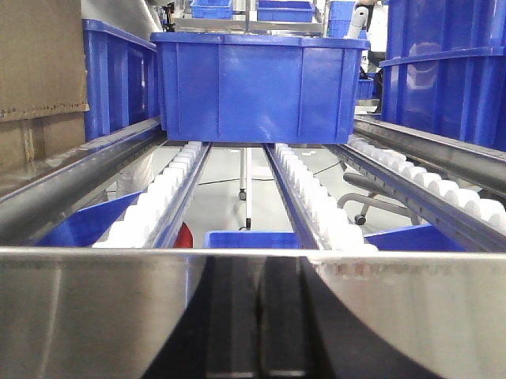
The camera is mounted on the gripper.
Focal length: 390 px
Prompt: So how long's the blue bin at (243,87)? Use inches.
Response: 13.2 inches

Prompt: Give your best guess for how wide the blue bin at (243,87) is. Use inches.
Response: 7.0 inches

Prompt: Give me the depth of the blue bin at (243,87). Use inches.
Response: 26.2 inches

